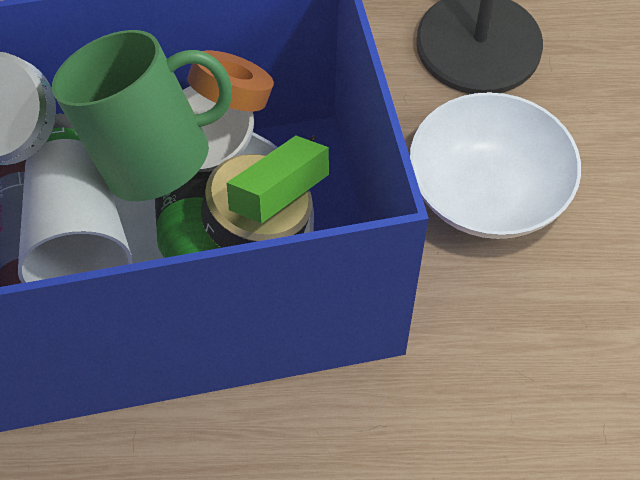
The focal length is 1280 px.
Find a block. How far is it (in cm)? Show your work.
Position in the image: (278, 179)
Opposite edges: (232, 210), (326, 147)
Apparent size = √((326 - 232)² + (210 - 147)²) = 113 px
Real size ≈ 9.2 cm
Depth = focal length · real size / apparent size = 1280 · 9.2 / 113 = 104.2 cm
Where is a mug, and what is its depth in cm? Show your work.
Position in the image: (141, 118)
Opposite edges: (110, 34), (194, 174)
Apparent size = √((194 - 110)² + (174 - 34)²) = 163 px
Real size ≈ 12.3 cm
Depth = focal length · real size / apparent size = 1280 · 12.3 / 163 = 96.6 cm
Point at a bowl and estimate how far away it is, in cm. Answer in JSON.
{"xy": [495, 165], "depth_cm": 118.3}
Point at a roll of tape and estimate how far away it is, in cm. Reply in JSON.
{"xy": [243, 84], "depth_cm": 101.4}
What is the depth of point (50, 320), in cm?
90.6
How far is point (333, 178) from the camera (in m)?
1.174
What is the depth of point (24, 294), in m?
0.868
